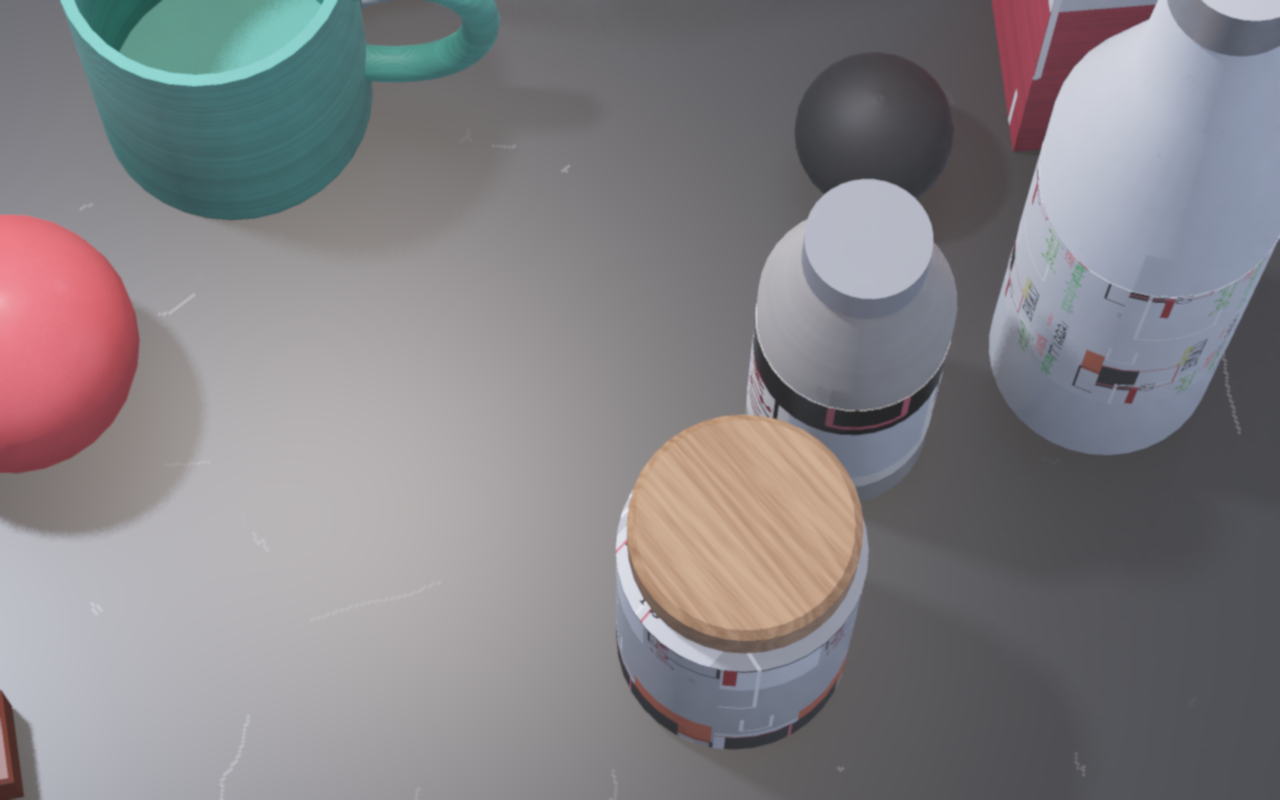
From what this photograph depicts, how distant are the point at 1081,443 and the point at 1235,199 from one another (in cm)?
15.0

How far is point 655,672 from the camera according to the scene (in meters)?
0.832

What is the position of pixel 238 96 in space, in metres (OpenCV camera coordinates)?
(-0.101, -0.076, 0.855)

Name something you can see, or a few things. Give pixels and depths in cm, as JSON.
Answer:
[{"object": "bottle", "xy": [855, 330], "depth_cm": 80.3}, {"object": "ball", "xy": [874, 124], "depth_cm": 89.2}]

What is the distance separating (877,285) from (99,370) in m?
0.206

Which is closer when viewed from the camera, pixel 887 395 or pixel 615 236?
pixel 887 395

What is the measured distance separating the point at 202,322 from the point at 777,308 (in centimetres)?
18.1

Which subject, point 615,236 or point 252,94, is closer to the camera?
point 252,94

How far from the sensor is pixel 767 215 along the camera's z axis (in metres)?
0.929

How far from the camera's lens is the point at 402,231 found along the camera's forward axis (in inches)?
36.48

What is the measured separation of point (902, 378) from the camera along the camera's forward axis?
0.818 meters

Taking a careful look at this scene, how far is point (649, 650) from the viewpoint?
819mm

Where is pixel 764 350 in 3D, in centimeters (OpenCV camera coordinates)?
(3.0, -1.2, 83.3)

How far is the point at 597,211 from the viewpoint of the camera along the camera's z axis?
3.047ft

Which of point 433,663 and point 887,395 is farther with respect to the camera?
point 433,663

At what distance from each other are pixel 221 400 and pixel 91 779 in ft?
0.353

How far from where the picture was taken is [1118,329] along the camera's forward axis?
0.821 meters

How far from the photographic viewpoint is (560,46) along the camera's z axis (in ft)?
3.102
